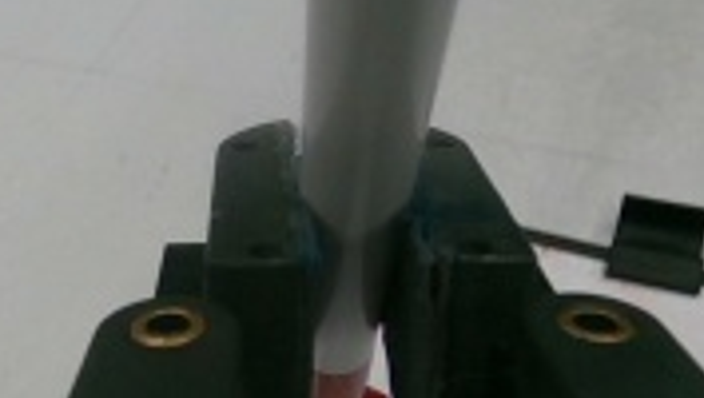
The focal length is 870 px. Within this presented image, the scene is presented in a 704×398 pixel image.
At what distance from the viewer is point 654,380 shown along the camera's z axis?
6.9cm

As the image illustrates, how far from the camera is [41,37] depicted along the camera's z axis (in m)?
0.231

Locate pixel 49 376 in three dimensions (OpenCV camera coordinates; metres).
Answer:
(-0.058, 0.034, 0.161)

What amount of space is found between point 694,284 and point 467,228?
0.085 meters

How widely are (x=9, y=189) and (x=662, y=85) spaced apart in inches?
5.84

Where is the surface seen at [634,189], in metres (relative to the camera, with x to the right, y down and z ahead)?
(0.056, -0.002, 0.178)

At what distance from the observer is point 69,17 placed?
0.235 m

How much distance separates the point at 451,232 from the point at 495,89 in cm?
12.0

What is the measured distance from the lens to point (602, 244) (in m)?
0.169

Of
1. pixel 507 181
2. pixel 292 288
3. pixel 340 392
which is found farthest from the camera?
pixel 507 181

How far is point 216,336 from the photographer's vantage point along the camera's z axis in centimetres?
7.2

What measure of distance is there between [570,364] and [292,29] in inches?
6.46

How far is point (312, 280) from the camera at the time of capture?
0.080 meters

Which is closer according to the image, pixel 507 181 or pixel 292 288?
pixel 292 288

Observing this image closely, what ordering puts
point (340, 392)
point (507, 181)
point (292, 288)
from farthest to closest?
point (507, 181) → point (340, 392) → point (292, 288)

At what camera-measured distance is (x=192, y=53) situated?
220mm

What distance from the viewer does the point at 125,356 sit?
0.227ft

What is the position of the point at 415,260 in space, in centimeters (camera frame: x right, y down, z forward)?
(0.6, 0.6, 8.7)

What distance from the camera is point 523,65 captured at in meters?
0.204

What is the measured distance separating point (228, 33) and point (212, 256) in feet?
0.502

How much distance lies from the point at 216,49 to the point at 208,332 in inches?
6.18
